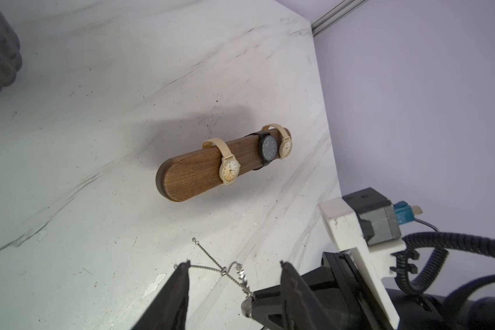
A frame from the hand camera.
If the goal is to move the gripper toward the cream strap at (x=216, y=141), is the correct sideways direction left or right?
A) right B) left
B

Say the robot moves its gripper 7.2 centimetres forward in the direction it's pointing. Would the fingertips end up past where they'd be level with the watch at (x=229, y=169)?
A) Yes B) No
B

Would you say the gripper sits to the left of the watch at (x=229, y=169)?
A) Yes B) No
B

After the gripper moves 8.1 centimetres in its pointing direction, are the fingertips beyond the point level with the cream strap at (x=216, y=141)?
A) No B) Yes
A

